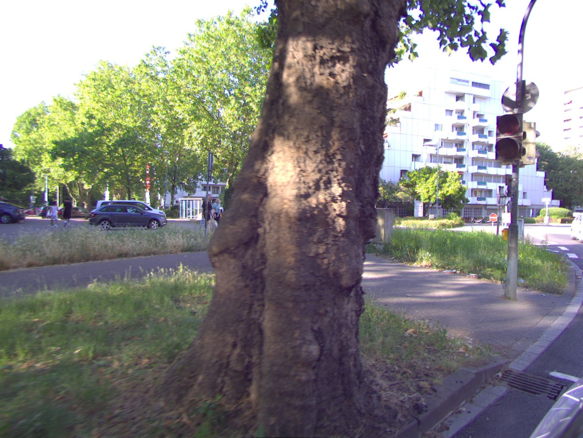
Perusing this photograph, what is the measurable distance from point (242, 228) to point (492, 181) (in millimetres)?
75943

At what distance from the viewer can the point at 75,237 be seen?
896 cm

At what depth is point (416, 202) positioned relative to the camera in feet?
179

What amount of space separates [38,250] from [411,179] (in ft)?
186

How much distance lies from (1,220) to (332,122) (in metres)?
33.3

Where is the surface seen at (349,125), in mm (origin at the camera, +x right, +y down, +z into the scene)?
(384, -600, 2407)

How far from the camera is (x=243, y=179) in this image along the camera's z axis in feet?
8.31

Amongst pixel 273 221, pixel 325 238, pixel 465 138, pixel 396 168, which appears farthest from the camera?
pixel 465 138

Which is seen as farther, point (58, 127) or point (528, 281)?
point (58, 127)

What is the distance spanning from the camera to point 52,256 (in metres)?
7.91

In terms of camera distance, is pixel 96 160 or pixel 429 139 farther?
pixel 429 139

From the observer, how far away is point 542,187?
2920 inches

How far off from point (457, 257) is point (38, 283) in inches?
375

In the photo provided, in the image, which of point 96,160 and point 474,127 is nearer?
point 96,160

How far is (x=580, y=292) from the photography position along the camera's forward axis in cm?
719

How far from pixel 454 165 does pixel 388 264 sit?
61.8 metres

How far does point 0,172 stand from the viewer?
29.2 meters

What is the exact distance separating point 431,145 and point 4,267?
64.6 meters

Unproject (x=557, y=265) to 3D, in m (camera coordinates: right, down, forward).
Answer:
(6.43, 1.08, 8.89)

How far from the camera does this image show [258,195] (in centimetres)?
251

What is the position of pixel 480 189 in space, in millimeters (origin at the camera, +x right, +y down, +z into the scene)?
(35599, -5355, 68873)

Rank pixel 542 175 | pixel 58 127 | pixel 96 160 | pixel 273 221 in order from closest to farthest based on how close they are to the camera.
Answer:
pixel 273 221 → pixel 96 160 → pixel 58 127 → pixel 542 175

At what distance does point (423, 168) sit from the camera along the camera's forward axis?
58.4m
